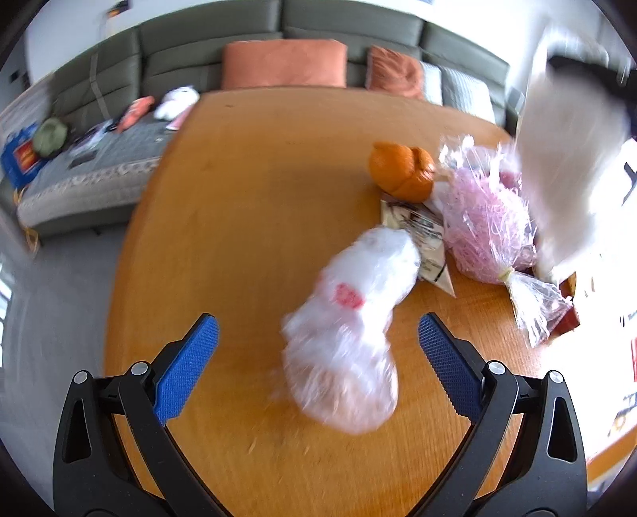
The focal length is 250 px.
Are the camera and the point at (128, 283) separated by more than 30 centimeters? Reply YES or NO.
NO.
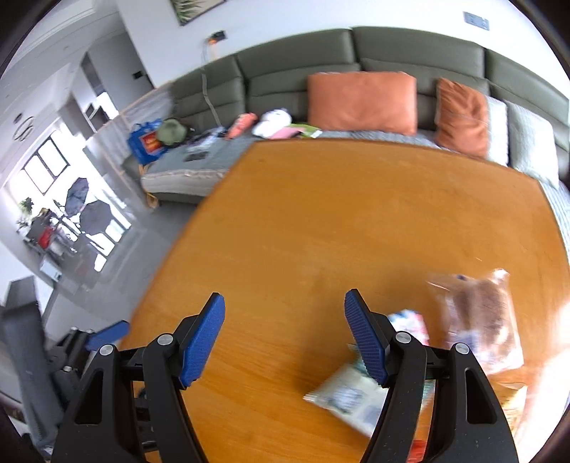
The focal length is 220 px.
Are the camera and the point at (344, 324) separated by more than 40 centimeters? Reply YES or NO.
NO.
